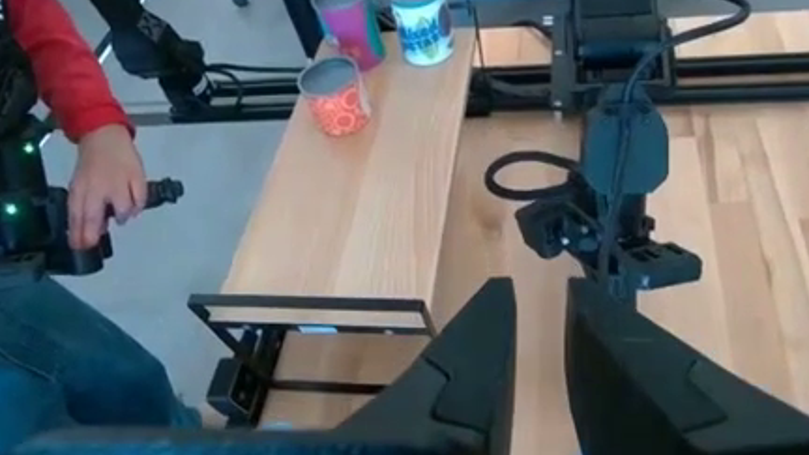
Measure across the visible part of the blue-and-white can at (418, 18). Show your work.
Actual size ≈ 5.9 cm
Edge pixels: (395, 22), (449, 13)
Size in pixels = √((449 - 395)² + (22 - 13)²) = 55 px
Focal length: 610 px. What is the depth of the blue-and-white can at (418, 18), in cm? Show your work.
Depth = focal length · actual size / size in pixels = 610 · 5.9 / 55 = 65.4 cm
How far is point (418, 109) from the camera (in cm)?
66.1
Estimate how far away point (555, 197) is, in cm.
51.0
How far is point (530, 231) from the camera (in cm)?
50.1
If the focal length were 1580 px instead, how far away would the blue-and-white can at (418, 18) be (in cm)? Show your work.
Depth = focal length · actual size / size in pixels = 1580 · 5.9 / 55 = 169.5 cm
